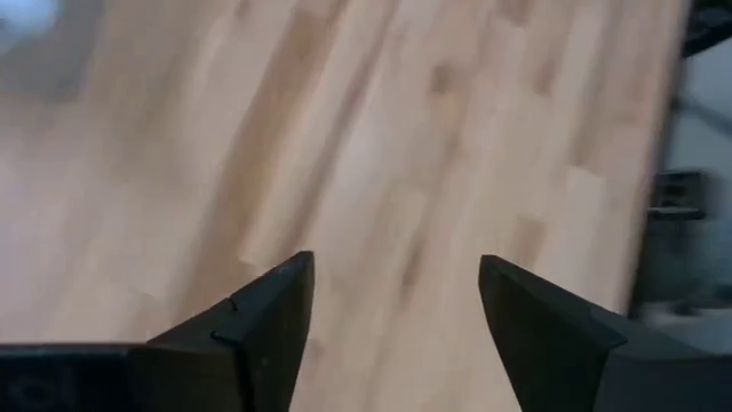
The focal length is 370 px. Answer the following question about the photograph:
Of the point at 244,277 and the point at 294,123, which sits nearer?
the point at 244,277

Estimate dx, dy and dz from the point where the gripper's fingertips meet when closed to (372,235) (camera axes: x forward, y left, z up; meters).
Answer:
(0.219, 0.007, -0.004)

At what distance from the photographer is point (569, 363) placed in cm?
6.7

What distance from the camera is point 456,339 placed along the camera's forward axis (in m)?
0.332

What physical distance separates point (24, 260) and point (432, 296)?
12.58 inches

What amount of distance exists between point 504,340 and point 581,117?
385mm

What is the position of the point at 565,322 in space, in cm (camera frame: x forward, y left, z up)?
(6.8, -3.6, -2.1)

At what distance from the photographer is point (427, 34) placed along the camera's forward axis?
14.48 inches

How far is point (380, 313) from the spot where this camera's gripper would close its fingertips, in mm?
223

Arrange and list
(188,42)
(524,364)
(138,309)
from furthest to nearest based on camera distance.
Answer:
(188,42), (138,309), (524,364)

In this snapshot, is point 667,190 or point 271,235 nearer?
point 271,235

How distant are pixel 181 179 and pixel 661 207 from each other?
0.485 m

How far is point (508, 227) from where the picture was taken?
359 millimetres

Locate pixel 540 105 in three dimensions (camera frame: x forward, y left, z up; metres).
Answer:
(0.386, -0.180, 0.108)

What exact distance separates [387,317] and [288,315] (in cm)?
25.1

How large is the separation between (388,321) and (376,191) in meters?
0.114

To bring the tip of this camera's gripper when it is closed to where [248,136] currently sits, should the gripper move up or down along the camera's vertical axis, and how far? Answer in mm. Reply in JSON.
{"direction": "up", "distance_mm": 81}

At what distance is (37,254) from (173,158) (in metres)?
0.118

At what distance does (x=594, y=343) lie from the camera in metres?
0.061

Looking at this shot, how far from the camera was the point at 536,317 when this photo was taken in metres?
0.077

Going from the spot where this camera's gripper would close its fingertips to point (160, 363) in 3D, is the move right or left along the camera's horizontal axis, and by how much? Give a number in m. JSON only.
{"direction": "left", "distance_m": 0.033}

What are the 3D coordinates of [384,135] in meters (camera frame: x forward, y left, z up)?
(0.344, -0.015, 0.068)

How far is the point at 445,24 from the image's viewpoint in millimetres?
374

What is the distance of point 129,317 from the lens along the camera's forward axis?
279 millimetres

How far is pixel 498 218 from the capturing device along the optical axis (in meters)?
0.358

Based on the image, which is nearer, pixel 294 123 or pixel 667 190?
pixel 294 123

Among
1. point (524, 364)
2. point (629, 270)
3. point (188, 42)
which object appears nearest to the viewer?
point (524, 364)
